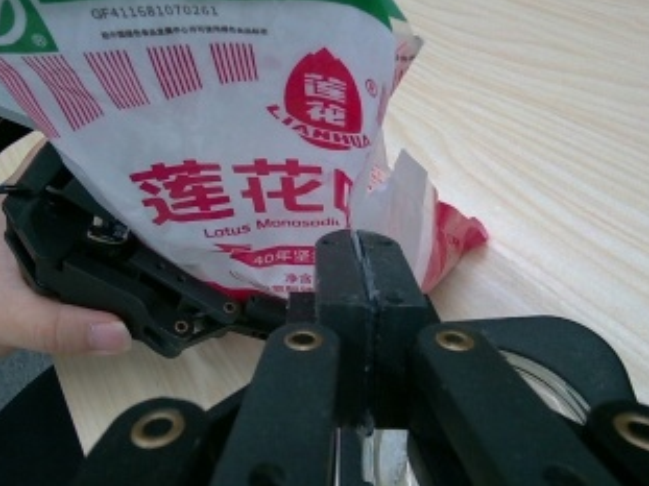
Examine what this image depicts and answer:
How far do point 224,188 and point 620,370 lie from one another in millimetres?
110

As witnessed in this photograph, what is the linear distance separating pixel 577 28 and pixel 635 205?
0.155 meters

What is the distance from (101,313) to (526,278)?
19.2 centimetres

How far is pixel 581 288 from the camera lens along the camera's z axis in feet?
0.696

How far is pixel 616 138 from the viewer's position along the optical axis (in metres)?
0.254

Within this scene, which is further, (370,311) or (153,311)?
(153,311)

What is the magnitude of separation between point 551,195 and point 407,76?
0.138m

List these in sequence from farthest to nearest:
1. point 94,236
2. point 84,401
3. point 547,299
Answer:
point 84,401 → point 547,299 → point 94,236

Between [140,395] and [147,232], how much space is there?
0.435ft

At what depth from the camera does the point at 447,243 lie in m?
0.218

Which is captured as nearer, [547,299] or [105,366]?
[547,299]

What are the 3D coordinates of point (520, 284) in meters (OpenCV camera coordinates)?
(0.094, 0.020, 0.220)

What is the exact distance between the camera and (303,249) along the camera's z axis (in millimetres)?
145

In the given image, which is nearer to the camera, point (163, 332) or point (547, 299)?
point (163, 332)

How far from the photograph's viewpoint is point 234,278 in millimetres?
161

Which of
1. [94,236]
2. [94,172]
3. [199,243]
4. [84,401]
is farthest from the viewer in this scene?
[84,401]

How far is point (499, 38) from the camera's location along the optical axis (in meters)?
0.324

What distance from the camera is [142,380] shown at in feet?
0.780

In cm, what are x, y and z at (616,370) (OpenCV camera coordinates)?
(6.9, 3.0, 10.8)

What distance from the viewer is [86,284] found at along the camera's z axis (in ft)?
0.557

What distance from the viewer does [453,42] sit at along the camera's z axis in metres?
0.333

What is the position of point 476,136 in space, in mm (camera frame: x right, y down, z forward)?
(93, -65, 278)

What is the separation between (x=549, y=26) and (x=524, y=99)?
0.257 feet
